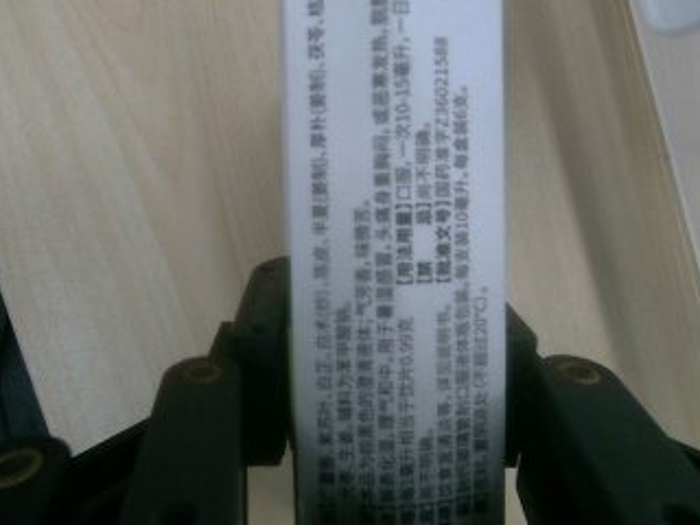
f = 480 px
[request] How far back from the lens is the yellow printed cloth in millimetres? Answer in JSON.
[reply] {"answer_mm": null}
[request] Can you tell how far the small white medicine box is from the camera in millimetres? Answer in JSON.
[reply] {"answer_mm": 66}
